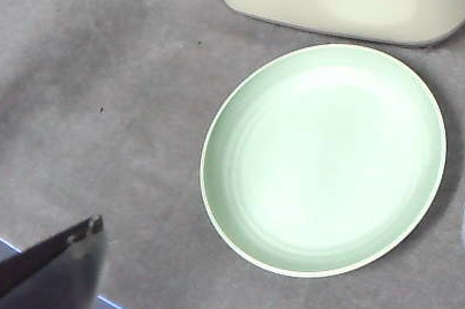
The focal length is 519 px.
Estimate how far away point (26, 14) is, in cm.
63.6
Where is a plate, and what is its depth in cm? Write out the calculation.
Position in the image: (322, 157)
Edges: (234, 249), (413, 70)
Size in pixels = sqrt((413 - 234)**2 + (249 - 70)**2) = 253 px
Actual size ~ 19.8 cm
Depth = focal length * actual size / size in pixels = 519 * 19.8 / 253 = 40.6 cm
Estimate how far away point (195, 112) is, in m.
0.490
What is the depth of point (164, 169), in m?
0.472
